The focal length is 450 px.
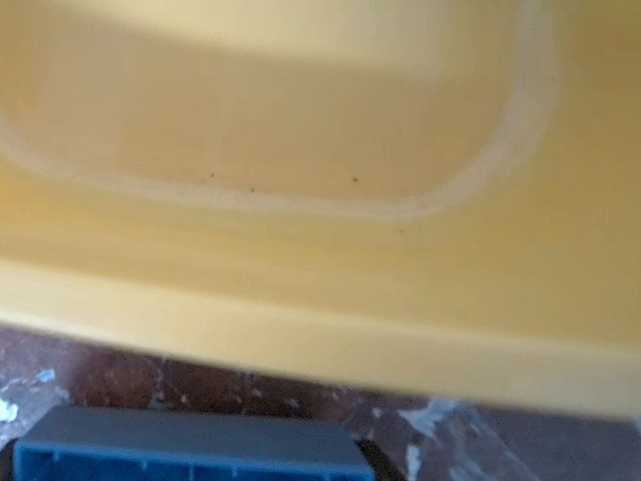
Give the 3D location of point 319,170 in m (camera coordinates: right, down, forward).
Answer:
(-0.001, -0.015, 0.106)

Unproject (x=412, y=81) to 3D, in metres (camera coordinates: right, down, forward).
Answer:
(0.019, -0.034, 0.110)

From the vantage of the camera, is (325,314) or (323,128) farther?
(323,128)

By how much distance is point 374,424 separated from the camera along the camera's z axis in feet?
0.376

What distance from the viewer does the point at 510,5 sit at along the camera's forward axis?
0.376ft

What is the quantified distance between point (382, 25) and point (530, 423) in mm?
89

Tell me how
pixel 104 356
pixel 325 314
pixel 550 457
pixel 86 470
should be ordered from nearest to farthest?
pixel 325 314, pixel 86 470, pixel 104 356, pixel 550 457

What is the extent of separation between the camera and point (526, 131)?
11.6 centimetres

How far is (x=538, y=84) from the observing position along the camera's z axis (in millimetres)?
116

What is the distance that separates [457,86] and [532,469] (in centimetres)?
8.1

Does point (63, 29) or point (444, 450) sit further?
point (444, 450)

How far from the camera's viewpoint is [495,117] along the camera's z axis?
0.114 meters

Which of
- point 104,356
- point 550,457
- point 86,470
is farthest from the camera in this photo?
point 550,457

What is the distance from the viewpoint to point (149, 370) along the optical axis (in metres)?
0.103

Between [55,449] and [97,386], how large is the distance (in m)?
0.026

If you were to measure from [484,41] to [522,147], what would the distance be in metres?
0.023

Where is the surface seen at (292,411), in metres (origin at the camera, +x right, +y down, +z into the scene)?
(-0.008, 0.037, 0.111)

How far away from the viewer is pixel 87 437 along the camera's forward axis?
0.264ft

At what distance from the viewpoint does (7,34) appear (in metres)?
0.089

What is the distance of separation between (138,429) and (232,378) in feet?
0.083

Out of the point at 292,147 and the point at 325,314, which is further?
the point at 292,147

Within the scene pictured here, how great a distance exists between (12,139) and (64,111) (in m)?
0.014

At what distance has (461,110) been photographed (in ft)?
0.370
